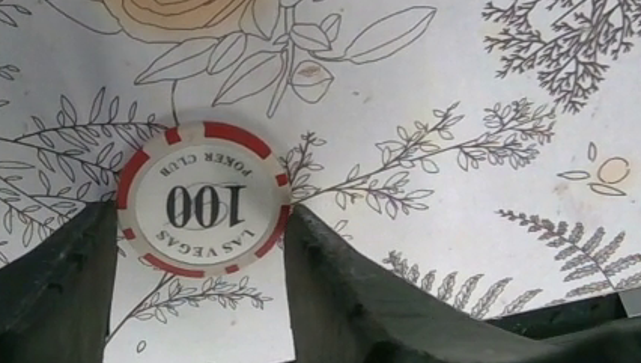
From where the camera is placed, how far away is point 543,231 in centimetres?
17.4

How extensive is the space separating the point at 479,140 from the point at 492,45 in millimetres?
23

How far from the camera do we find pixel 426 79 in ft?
0.48

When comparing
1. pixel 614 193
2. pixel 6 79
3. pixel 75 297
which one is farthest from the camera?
pixel 614 193

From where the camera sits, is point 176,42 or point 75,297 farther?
point 176,42

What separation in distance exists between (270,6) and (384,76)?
30 millimetres

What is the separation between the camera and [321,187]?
0.15 m

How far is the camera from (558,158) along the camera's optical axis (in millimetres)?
164

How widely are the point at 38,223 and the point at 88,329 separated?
0.06 m

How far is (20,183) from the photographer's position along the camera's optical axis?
0.452 ft

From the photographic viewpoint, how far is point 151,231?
149 millimetres

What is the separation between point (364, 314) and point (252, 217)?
7.1 cm

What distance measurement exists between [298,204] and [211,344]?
4.7 cm

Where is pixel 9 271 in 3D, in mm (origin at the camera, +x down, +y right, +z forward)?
(14, -48, 95)

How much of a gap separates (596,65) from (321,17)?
6.4 centimetres

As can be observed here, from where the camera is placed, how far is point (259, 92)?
139 mm

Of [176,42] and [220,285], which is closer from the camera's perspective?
[176,42]

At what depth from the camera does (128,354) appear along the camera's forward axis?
6.60 inches

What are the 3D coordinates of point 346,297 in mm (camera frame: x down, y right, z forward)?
(16, 3, 93)

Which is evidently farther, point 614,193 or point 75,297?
point 614,193

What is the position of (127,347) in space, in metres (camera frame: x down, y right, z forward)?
(0.043, -0.051, 0.166)

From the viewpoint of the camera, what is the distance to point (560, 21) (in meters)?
0.15

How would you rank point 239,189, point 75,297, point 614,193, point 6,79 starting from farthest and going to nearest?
point 614,193, point 239,189, point 6,79, point 75,297
